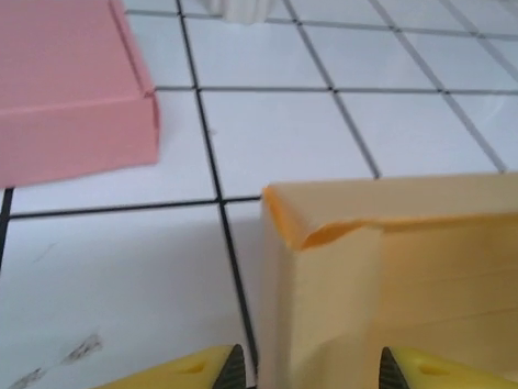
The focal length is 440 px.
Would a 7 inches advance of the TCP along its approach vector fall short of the pink paper box at column 58, row 103?
=> Nope.
Is the pink paper box at column 58, row 103 right of the gripper or left of it? Use a full sentence.
=> Horizontally, the pink paper box at column 58, row 103 is offset from the gripper to the left.
Would the jaws have to travel up or down in the wrist-cam image to be aimed directly at the pink paper box at column 58, row 103? Use a full sentence.
=> From the wrist cam's viewpoint, getting the tool on the pink paper box at column 58, row 103 means going up.
